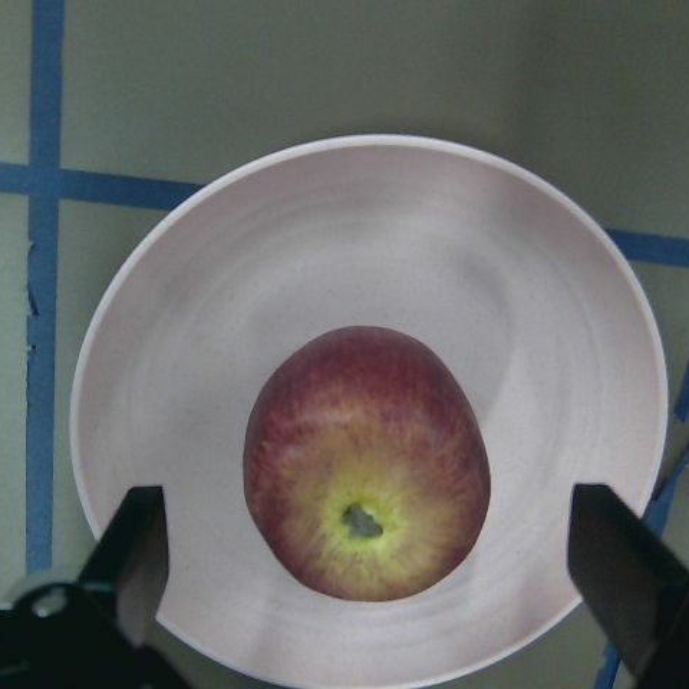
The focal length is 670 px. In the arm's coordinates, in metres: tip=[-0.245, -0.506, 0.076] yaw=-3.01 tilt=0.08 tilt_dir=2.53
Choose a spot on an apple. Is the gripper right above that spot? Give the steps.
Apple: pixel (368, 474)
Where the gripper would land: (359, 476)
Error right in the picture ≈ 0.002 m
Error up in the picture ≈ 0.000 m
Picture right, in the arm's axes = (cos(yaw), sin(yaw)) = (cos(-3.01), sin(-3.01)) = (-0.991, -0.131)
Picture up, in the arm's axes = (-sin(yaw), cos(yaw)) = (0.131, -0.991)
Move = error right × picture right + error up × picture up = 0.002 × (-0.991, -0.131) + 0.000 × (0.131, -0.991) = (-0.002, 0.000) m
Goal = tip + move = (-0.245, -0.506) + (-0.002, 0.000) = (-0.247, -0.506) m
Length of the move = √((-0.002)² + 0.000²) = 0.002 m
Lined up (within 0.02 m)? 0.002 < 0.02, so yes
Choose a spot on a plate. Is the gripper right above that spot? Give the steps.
Plate: pixel (431, 240)
Where the gripper would land: (359, 476)
Error right in the picture ≈ 0.030 m
Error up in the picture ≈ 0.052 m
Picture right, in the arm's axes = (cos(yaw), sin(yaw)) = (cos(-3.01), sin(-3.01)) = (-0.991, -0.131)
Picture up, in the arm's axes = (-sin(yaw), cos(yaw)) = (0.131, -0.991)
Move = error right × picture right + error up × picture up = 0.030 × (-0.991, -0.131) + 0.052 × (0.131, -0.991) = (-0.023, -0.055) m
Goal = tip + move = (-0.245, -0.506) + (-0.023, -0.055) = (-0.268, -0.561) m
Length of the move = √((-0.023)² + (-0.055)²) = 0.060 m
Lined up (within 0.02 m)? 0.060 ≥ 0.02, so no
